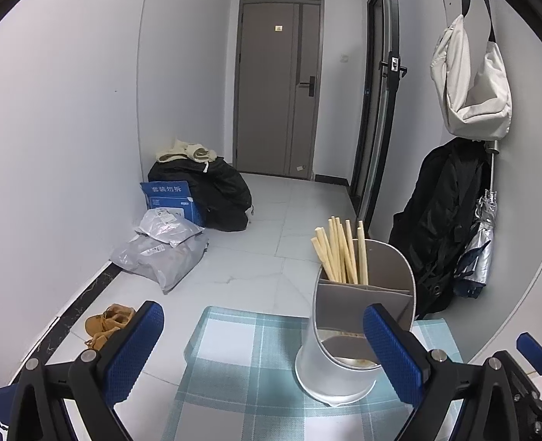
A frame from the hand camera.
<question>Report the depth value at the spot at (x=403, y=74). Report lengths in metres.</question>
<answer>I'd estimate 0.739 metres.</answer>
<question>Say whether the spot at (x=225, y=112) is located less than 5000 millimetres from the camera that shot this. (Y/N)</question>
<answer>Y</answer>
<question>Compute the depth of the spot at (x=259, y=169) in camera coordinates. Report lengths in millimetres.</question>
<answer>Roughly 2545 millimetres from the viewpoint.</answer>
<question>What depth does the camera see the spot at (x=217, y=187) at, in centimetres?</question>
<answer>Its depth is about 123.9 centimetres.</answer>
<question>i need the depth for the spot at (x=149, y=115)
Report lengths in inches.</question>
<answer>Depth: 42.7 inches.</answer>
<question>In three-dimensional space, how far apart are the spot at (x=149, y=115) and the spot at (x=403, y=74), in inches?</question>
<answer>Around 49.3 inches, point to point.</answer>
